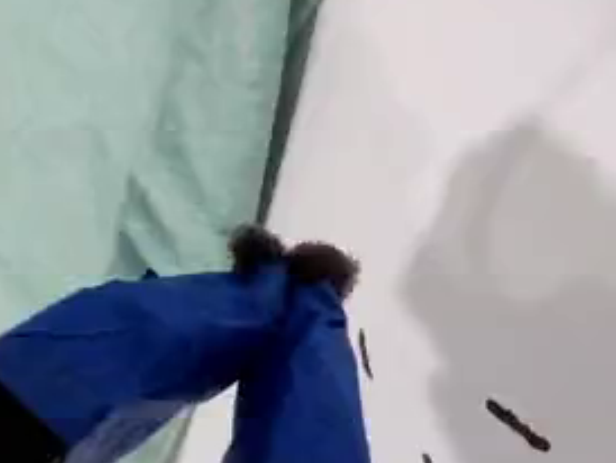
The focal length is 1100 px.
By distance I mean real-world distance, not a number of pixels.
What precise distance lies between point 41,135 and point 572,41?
0.172 metres

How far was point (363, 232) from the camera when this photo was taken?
248 mm

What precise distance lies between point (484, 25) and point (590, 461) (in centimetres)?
8.9

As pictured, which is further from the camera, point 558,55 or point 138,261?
point 138,261

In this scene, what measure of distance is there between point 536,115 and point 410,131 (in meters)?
0.030

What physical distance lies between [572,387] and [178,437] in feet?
0.386

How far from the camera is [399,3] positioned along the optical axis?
0.242 metres

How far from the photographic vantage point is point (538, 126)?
8.67 inches

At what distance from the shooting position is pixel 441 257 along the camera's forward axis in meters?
0.235

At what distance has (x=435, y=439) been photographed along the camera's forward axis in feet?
0.773

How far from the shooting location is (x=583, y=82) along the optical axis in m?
0.214

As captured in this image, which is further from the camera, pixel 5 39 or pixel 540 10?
pixel 5 39

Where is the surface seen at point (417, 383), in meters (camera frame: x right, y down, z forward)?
(0.024, 0.033, 0.239)

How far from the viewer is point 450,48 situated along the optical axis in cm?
23.3

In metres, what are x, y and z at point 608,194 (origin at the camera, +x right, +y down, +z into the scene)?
(0.056, -0.007, 0.211)

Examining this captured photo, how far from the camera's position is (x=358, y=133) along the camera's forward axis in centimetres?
24.9

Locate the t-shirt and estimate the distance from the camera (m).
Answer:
(86,10), 0.311 m
